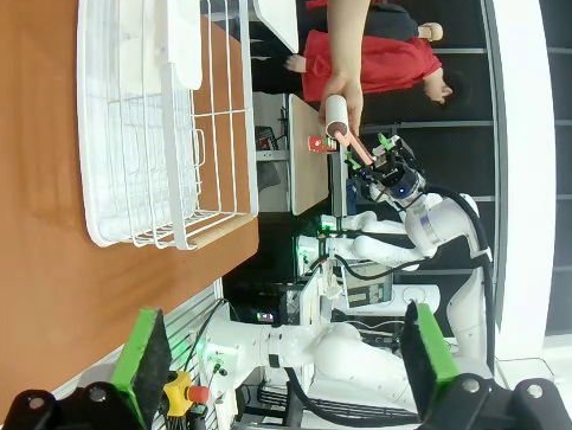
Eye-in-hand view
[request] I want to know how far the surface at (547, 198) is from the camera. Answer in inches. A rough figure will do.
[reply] 114 in or so.
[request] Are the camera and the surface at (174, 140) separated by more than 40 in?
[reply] No.
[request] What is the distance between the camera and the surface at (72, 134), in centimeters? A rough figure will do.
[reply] Somewhere near 47 cm.
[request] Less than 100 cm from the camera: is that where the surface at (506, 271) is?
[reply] No.
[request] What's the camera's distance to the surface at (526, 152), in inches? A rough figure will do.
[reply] The surface at (526, 152) sits about 113 in away.
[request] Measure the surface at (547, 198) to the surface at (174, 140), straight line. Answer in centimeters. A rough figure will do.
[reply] Roughly 323 cm in a straight line.
